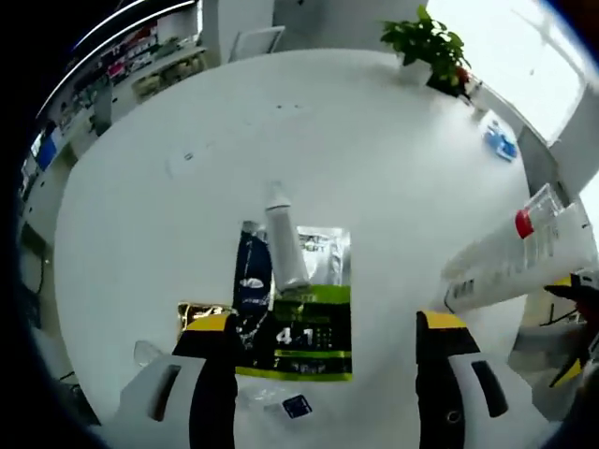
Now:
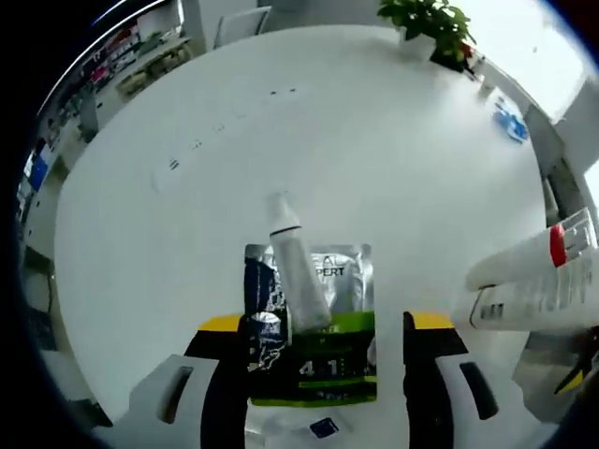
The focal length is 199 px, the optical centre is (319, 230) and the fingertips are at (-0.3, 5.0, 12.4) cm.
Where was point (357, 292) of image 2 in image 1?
[335, 267]
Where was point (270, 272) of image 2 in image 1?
[261, 245]
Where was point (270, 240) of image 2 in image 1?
[264, 216]
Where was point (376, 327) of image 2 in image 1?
[351, 302]
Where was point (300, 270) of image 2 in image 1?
[286, 240]
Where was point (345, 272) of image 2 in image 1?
[326, 250]
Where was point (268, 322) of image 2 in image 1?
[254, 287]
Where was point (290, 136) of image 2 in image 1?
[290, 142]
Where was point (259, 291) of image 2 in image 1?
[250, 259]
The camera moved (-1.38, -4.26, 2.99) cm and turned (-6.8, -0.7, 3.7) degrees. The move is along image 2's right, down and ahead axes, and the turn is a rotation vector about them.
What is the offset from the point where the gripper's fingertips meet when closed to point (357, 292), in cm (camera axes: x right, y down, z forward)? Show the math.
In image 1: (335, 267)
Lens distortion: small
Corrected for the turn = (335, 267) rotated by (6.8, 0.7, -3.7) degrees = (339, 242)
Shift in y = 242 - 292 = -50 px
Pixels from centre = 242 - 230 = 12 px
Depth = (focal length * move down - pixels from centre * move ahead) / shift = (199 * (-4.26) - 12 * 2.99) / (-50) = (-847.74 - 35.88) / (-50) = -883.62 / (-50) = 17.7 cm
Right of the camera: about 3.6 cm
Down from the camera: about 5.7 cm
From the fingertips = (right, down, depth) - fingertips = (3.6, 5.7, 17.7) - (-0.3, 5.0, 12.4) = (3.9, 0.7, 5.3) cm
Between the fingers? no
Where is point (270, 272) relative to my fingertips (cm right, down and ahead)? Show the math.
In image 1: (261, 245)
Lens distortion: small
Corrected for the turn = (261, 245) rotated by (6.8, 0.7, -3.7) degrees = (264, 225)
Shift in y = 225 - 272 = -47 px
Pixels from centre = 225 - 230 = -5 px
Depth = (focal length * move down - pixels from centre * move ahead) / shift = (199 * (-4.26) - (-5) * 2.99) / (-47) = (-847.74 - (-14.95)) / (-47) = -832.79 / (-47) = 17.7 cm
Right of the camera: about -4.4 cm
Down from the camera: about 3.9 cm
From the fingertips = (right, down, depth) - fingertips = (-4.4, 3.9, 17.7) - (-0.3, 5.0, 12.4) = (-4.1, -1.1, 5.3) cm
Between the fingers? no
